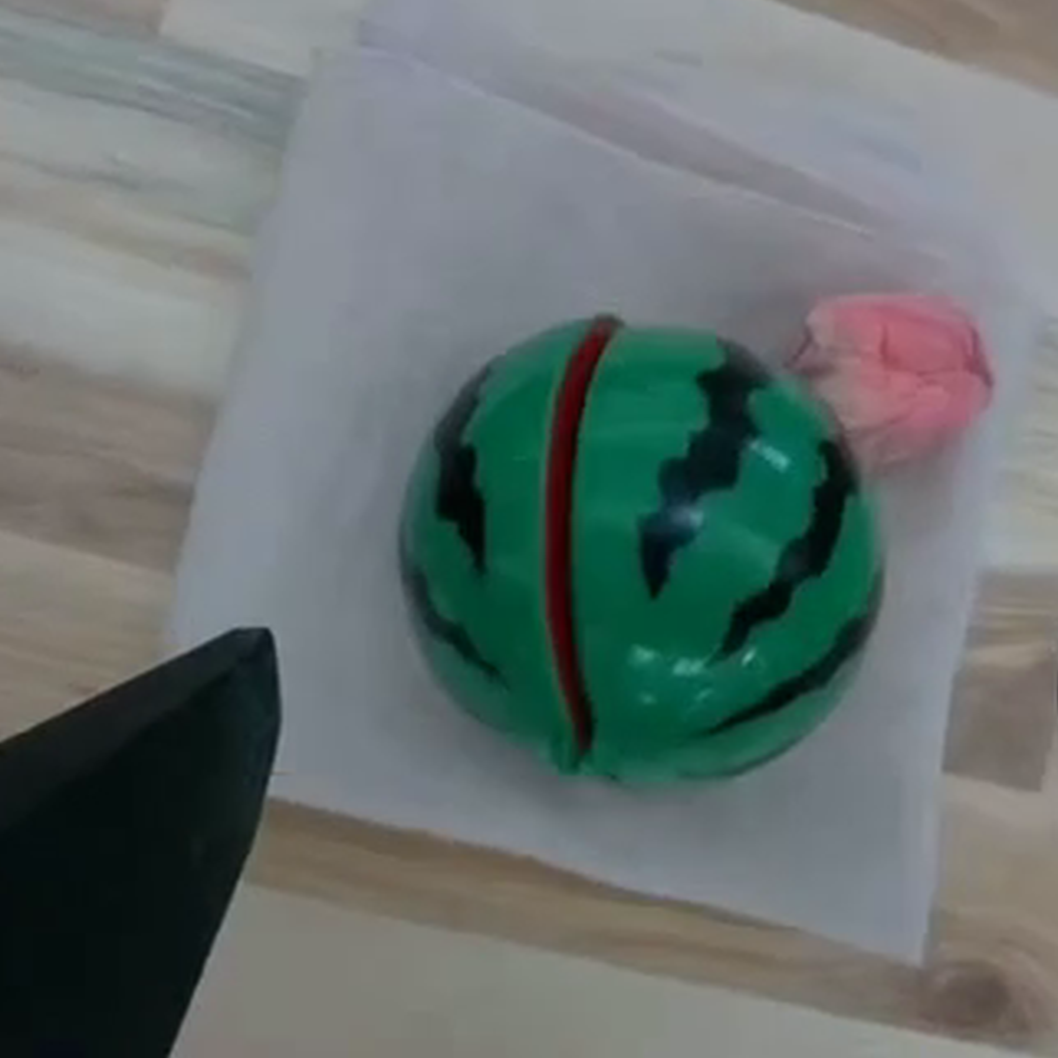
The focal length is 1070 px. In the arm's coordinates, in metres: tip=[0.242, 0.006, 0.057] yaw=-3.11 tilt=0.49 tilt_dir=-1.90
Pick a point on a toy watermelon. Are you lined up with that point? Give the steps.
Toy watermelon: pixel (635, 550)
Going straight down, the gripper lands at: (654, 665)
Error right in the image ~ -0.003 m
Error up in the image ~ 0.013 m
Image right, in the arm's axes = (cos(yaw), sin(yaw)) = (cos(-3.11), sin(-3.11)) = (-1.000, -0.032)
Image up, in the arm's axes = (-sin(yaw), cos(yaw)) = (0.032, -1.000)
Move = error right * image right + error up * image up = -0.003 * (-1.000, -0.032) + 0.013 * (0.032, -1.000) = (0.003, -0.013) m
Goal = tip + move = (0.242, 0.006) + (0.003, -0.013) = (0.245, -0.007) m
Distance to move = sqrt(0.003**2 + (-0.013)**2) = 0.013 m
Lined up (within 0.02 m)? 0.013 < 0.02, so yes
